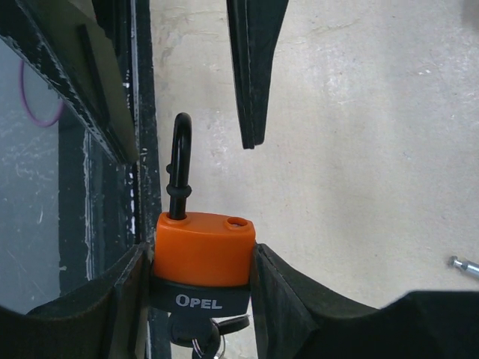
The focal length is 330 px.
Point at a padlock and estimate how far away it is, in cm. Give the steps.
Location: (206, 241)
Opposite edges: (165, 212), (252, 223)
Apparent size = sqrt((252 - 165)^2 + (223 - 212)^2) = 88 px
Real size ≈ 3.8 cm
Depth = focal length * real size / apparent size = 330 * 3.8 / 88 = 14.2 cm
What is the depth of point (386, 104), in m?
0.279
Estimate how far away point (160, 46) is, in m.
0.381
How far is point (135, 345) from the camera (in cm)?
11.0
